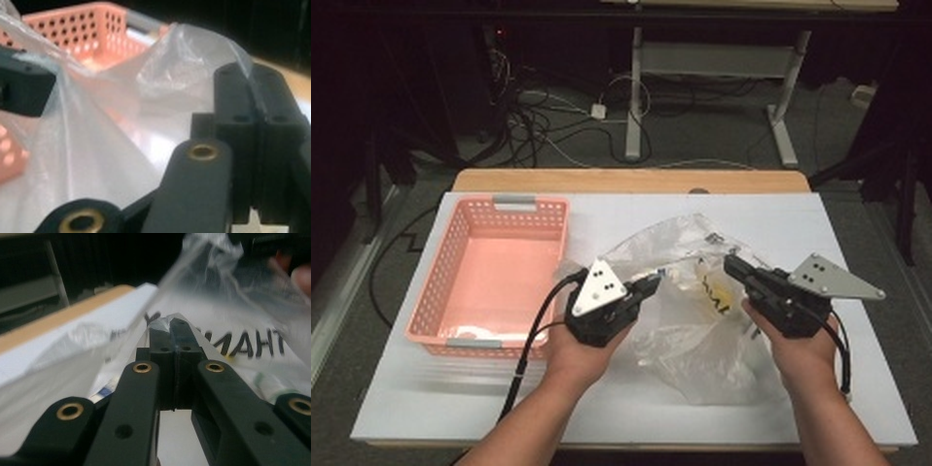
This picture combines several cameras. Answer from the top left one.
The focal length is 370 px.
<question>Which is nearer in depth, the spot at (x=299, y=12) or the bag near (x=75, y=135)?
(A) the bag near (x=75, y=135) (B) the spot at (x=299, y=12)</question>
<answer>(A)</answer>
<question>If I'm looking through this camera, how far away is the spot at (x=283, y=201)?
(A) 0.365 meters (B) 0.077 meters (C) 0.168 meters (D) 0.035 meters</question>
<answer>(B)</answer>
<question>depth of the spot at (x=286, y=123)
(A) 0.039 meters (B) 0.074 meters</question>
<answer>(B)</answer>
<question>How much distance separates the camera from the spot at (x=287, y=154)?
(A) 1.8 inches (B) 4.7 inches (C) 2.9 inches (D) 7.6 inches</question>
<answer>(C)</answer>
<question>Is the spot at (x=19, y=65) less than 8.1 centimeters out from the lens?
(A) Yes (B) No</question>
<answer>(B)</answer>
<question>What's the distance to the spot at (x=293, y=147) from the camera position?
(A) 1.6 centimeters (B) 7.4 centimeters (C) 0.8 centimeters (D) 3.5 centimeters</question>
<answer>(B)</answer>
